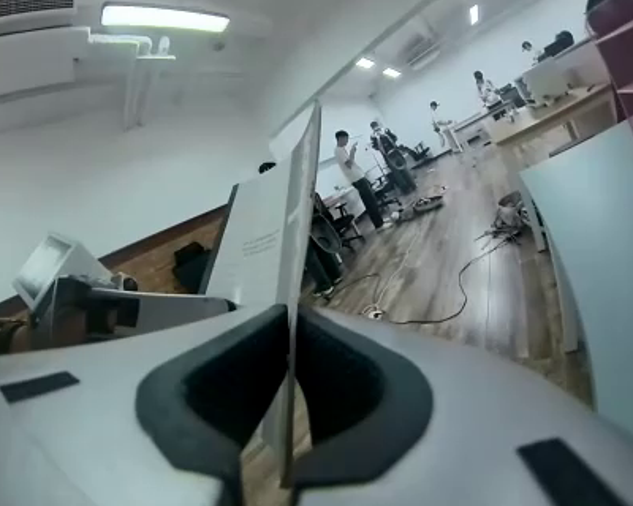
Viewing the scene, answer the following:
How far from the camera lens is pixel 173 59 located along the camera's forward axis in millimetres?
1431

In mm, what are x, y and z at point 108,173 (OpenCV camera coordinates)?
(-2235, -729, 1920)

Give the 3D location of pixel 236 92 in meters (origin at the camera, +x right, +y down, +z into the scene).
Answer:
(-1.261, -2.490, 3.056)

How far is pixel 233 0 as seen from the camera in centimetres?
155.1

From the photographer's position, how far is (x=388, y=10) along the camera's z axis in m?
1.63

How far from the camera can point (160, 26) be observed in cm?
112.3

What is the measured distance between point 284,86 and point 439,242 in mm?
2810

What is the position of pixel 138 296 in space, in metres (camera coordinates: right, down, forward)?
(-0.115, 0.035, 0.137)

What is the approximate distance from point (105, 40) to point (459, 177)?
4751mm

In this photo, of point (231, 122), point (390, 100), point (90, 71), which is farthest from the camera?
point (390, 100)

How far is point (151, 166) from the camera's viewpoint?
2240 mm

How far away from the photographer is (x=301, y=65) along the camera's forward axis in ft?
8.12

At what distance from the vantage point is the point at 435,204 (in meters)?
3.00

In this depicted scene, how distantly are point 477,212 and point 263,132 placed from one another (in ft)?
10.36

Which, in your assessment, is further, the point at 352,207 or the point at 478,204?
the point at 352,207

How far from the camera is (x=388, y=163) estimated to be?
4183 millimetres

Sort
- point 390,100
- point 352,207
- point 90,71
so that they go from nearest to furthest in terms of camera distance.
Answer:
point 90,71
point 352,207
point 390,100

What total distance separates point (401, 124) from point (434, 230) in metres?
3.71

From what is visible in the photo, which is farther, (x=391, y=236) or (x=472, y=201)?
(x=391, y=236)

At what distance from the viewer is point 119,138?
1981 mm

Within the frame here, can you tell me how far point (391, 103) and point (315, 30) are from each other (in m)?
3.26

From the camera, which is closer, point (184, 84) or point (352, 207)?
point (184, 84)

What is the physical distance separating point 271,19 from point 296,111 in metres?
1.32
